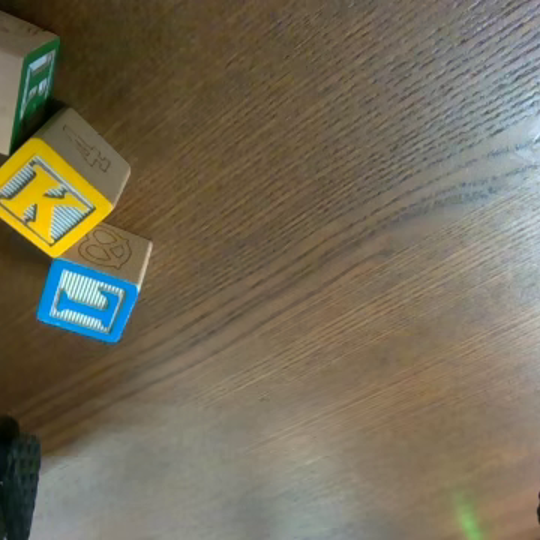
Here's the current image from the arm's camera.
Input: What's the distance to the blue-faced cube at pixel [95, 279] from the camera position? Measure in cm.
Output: 16.5
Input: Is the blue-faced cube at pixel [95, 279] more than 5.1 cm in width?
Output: nope
